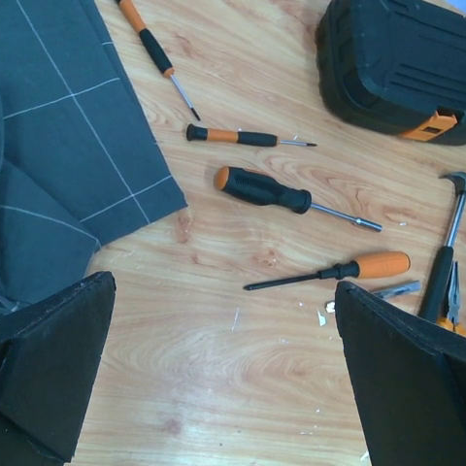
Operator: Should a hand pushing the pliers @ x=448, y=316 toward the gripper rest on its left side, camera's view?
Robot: no
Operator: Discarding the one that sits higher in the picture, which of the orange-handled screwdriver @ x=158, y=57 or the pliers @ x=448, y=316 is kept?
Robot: the pliers
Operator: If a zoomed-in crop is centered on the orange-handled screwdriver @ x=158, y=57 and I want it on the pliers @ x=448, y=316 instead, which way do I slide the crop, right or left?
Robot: right
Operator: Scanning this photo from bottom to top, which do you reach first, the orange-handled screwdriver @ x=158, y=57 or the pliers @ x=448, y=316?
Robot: the pliers
